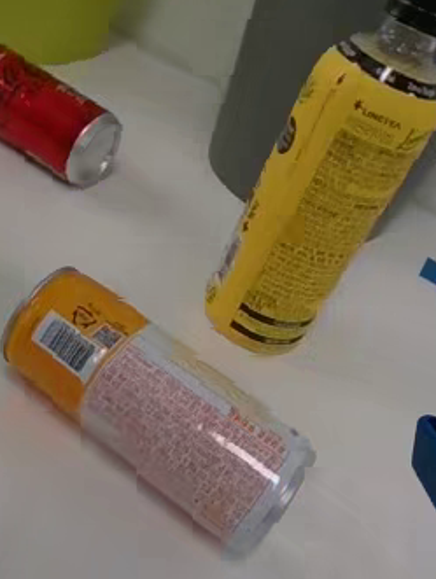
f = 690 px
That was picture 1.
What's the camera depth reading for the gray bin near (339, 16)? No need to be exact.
about 0.41 m
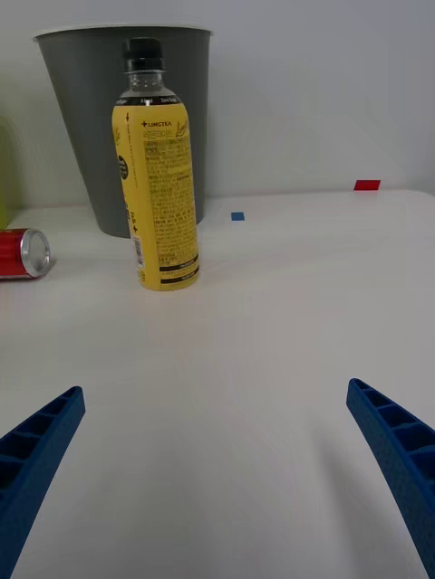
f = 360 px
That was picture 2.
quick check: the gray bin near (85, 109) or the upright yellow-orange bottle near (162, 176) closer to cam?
the upright yellow-orange bottle
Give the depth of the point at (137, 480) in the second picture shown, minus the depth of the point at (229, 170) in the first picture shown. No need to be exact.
-0.33 m
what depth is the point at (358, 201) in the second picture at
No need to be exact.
about 0.58 m
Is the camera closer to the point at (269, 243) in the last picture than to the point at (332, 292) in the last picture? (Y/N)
N
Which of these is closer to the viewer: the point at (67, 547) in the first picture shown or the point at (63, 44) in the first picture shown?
the point at (67, 547) in the first picture shown
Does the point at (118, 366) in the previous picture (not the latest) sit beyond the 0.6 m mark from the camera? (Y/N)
N
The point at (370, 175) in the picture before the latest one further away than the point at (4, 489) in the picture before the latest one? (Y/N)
Y
